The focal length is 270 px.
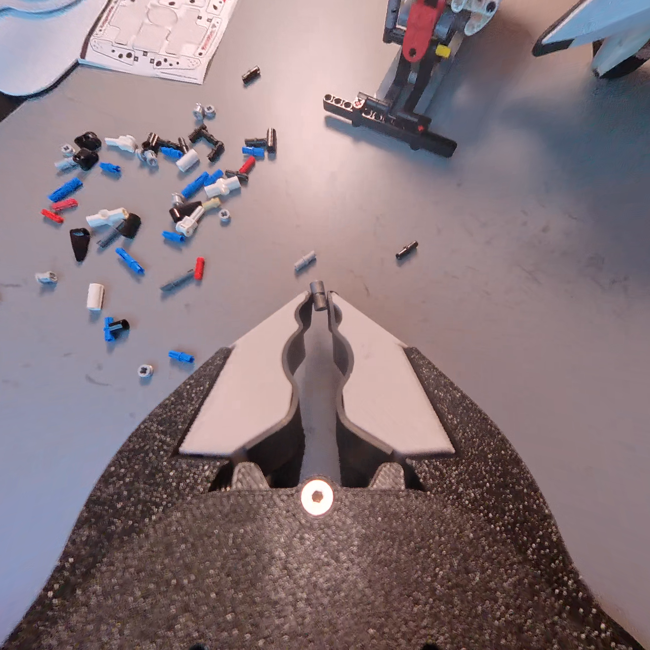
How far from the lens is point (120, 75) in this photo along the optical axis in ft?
0.736

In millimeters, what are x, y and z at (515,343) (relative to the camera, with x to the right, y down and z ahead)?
(117, 11, 168)

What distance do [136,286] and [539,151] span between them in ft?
0.986

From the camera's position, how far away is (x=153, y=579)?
42mm

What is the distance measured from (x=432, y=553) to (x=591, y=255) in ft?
0.734

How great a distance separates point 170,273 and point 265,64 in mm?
193

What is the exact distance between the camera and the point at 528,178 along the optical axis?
195 millimetres

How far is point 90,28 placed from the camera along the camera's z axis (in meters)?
0.229

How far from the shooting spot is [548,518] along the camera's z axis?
0.053 metres

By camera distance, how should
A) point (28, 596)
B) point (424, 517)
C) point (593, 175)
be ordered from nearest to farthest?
point (424, 517)
point (28, 596)
point (593, 175)

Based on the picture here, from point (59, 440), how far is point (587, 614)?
0.748 ft

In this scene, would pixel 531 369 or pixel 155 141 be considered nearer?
pixel 531 369

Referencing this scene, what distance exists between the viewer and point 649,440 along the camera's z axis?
15.2 cm

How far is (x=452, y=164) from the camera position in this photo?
199 millimetres

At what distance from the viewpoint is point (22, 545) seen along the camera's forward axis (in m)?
0.146

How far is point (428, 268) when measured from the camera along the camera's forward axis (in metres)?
0.180

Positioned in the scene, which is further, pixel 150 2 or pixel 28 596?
pixel 150 2

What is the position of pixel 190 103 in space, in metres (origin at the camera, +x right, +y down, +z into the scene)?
(-0.107, -0.177, 0.217)

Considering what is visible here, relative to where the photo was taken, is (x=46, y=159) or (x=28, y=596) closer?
(x=28, y=596)

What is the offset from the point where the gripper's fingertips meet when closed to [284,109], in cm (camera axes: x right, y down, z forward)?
(-3.2, -15.5, 6.1)

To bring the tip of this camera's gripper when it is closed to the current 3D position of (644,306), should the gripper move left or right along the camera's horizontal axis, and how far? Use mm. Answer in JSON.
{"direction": "right", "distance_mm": 200}

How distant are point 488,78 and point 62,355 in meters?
0.367

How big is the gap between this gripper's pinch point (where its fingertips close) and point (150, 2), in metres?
0.314

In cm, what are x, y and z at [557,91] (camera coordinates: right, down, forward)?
(18.1, -18.2, 21.2)

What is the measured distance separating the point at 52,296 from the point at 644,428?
369mm

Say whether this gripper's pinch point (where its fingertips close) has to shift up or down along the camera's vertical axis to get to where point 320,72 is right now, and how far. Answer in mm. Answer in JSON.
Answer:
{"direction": "up", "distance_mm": 191}

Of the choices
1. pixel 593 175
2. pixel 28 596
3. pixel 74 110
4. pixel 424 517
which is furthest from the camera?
pixel 74 110
